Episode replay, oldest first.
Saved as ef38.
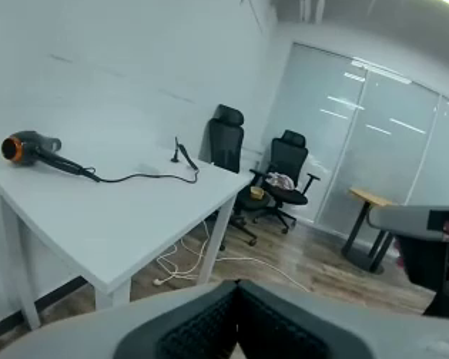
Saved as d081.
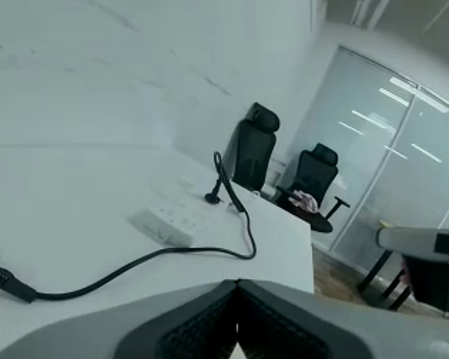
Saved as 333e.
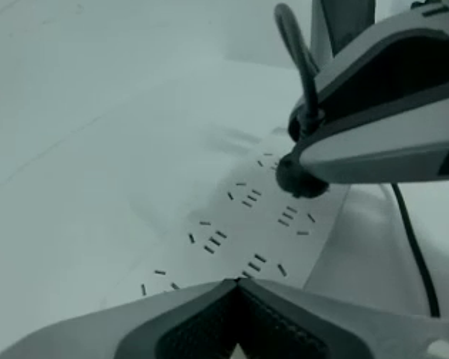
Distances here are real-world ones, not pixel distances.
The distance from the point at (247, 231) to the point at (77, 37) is 0.3 m.
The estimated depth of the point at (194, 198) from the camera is 0.2 m.
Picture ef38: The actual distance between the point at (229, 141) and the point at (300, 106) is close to 1.3 m.
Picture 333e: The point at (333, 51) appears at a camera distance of 0.9 m.
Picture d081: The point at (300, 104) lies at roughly 2.4 m from the camera.
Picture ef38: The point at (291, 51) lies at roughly 2.6 m from the camera.
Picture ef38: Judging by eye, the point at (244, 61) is 2.0 m from the camera.
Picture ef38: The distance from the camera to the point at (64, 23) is 0.5 m.
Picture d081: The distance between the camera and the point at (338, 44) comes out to 2.1 m.
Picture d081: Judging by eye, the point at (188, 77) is 0.7 m from the camera.
